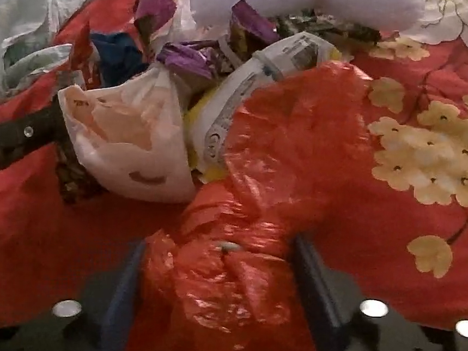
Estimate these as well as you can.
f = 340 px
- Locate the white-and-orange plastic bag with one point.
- 129,140
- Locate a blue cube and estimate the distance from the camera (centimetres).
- There isn't a blue cube in this view.
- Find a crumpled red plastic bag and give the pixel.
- 243,243
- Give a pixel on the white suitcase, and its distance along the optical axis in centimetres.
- I'd need a view that shows the white suitcase, and this one doesn't.
